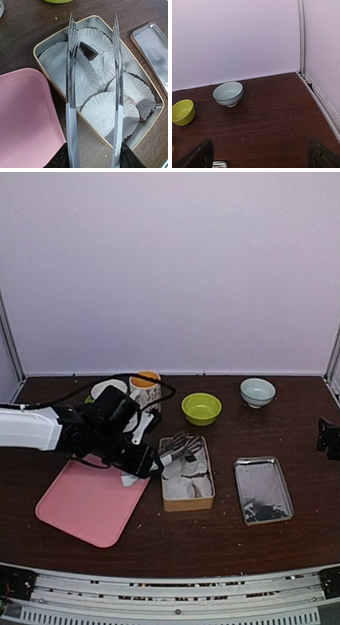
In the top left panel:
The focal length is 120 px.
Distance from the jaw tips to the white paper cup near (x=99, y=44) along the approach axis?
Roughly 6 in ahead of the tips.

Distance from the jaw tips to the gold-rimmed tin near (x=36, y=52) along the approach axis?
Roughly 3 in ahead of the tips.

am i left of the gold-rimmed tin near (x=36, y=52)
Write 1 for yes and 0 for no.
0

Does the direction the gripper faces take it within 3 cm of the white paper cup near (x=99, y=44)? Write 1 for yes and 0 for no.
0

